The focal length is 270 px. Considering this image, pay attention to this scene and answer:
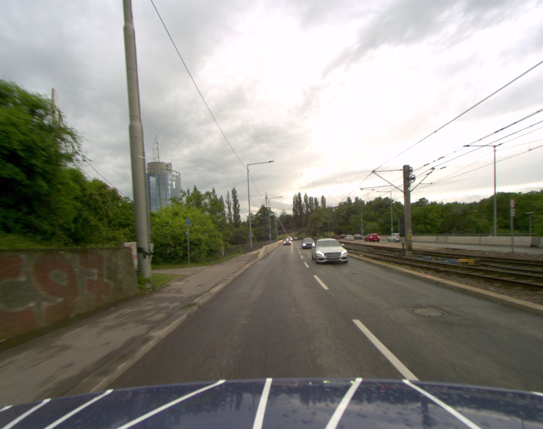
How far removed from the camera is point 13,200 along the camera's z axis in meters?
6.23

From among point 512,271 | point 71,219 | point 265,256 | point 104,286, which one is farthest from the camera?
point 265,256

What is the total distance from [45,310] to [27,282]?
1.82 ft

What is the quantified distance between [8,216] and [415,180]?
20.3 meters

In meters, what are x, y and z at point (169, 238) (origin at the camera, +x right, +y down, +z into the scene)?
(-6.08, 1.46, 15.66)

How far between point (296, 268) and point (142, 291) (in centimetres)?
807

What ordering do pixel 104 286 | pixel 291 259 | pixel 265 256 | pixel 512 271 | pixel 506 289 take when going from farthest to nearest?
pixel 265 256, pixel 291 259, pixel 512 271, pixel 506 289, pixel 104 286

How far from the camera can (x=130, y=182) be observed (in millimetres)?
7989

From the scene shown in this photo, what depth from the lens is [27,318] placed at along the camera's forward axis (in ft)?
13.0

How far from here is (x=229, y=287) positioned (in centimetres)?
938

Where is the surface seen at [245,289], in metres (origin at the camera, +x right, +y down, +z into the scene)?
(-0.92, 2.60, 8.91)

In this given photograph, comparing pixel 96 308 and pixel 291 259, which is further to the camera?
pixel 291 259

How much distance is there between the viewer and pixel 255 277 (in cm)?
1168

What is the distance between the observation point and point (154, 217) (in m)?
18.8

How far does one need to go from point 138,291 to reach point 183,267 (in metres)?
7.80

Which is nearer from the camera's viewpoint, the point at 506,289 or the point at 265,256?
the point at 506,289

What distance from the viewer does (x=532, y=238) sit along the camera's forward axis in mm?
22531

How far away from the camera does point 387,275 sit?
34.2 ft

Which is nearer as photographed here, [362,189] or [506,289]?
[506,289]

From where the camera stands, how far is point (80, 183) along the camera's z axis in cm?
887

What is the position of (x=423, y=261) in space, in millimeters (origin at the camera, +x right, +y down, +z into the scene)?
(8526, 2703, 14807)

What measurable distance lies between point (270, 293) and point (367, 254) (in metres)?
17.1

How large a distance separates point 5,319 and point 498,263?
17.3m
